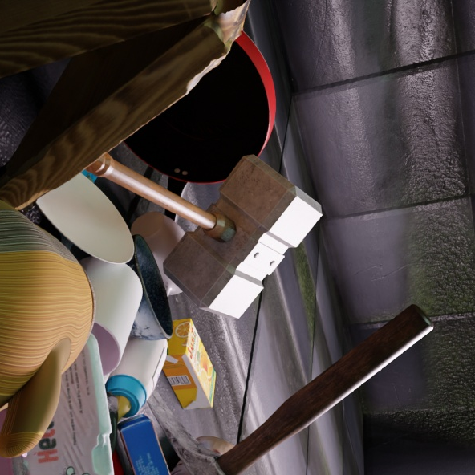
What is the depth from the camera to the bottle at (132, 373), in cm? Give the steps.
Edge pixels: (161, 339), (118, 419)
True span across the view ≈ 9.5 cm
Span in the image = √((161 − 118)² + (419 − 339)²) = 91 px
Focal length ≈ 740 px
Distance from the camera = focal length × true span / span in the image = 740 × 9.5 / 91 = 77.3 cm
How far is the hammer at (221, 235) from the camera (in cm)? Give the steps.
Edge pixels: (92, 162), (257, 296)
True span across the view ≈ 21.0 cm
Span in the image = √((257 − 92)² + (296 − 162)²) = 213 px
Distance from the camera = focal length × true span / span in the image = 740 × 21.0 / 213 = 73.0 cm
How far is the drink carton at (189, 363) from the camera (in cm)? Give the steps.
Edge pixels: (173, 321), (212, 407)
True span across the view ≈ 12.3 cm
Span in the image = √((212 − 173)² + (407 − 321)²) = 94 px
Distance from the camera = focal length × true span / span in the image = 740 × 12.3 / 94 = 96.8 cm
